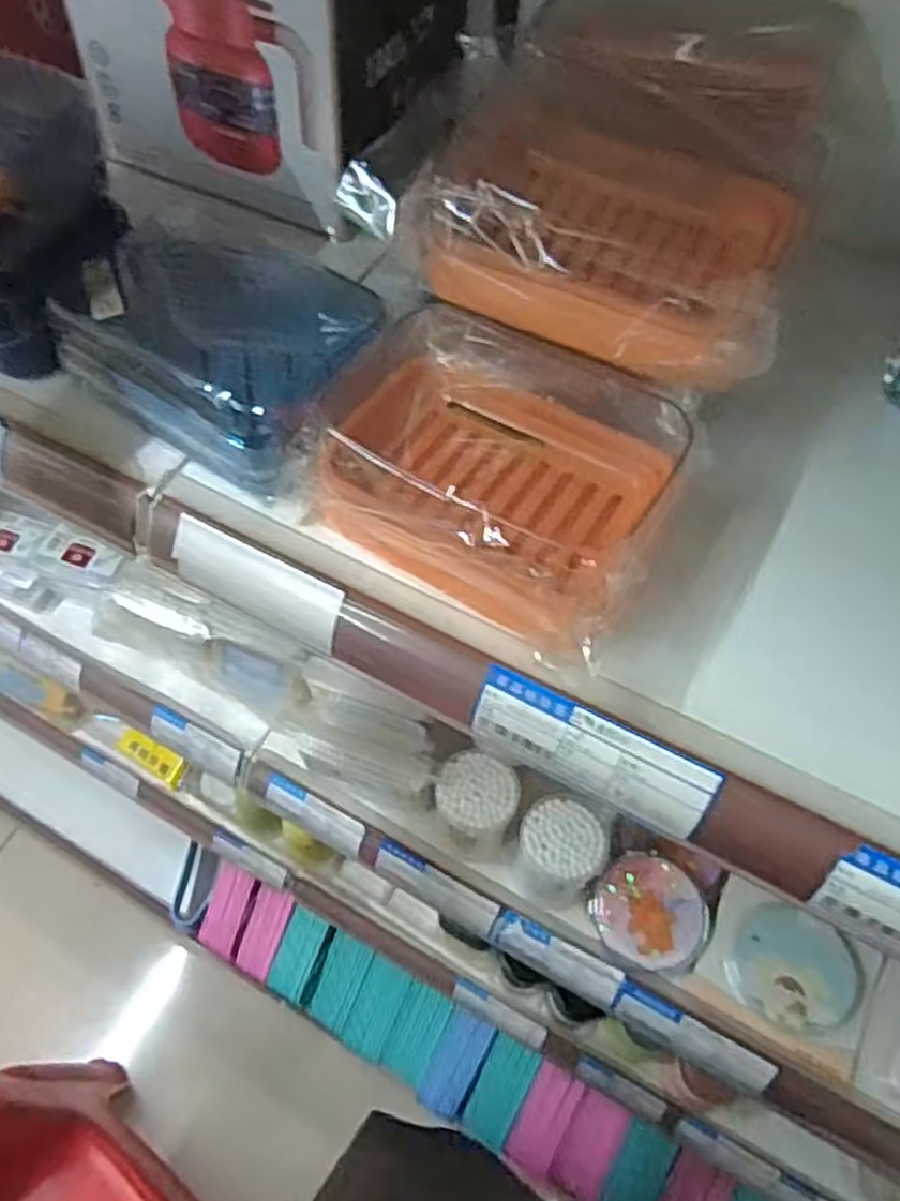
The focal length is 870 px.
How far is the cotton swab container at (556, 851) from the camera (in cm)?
54.4
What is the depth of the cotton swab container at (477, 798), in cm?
55.9
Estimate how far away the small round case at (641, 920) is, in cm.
55.4
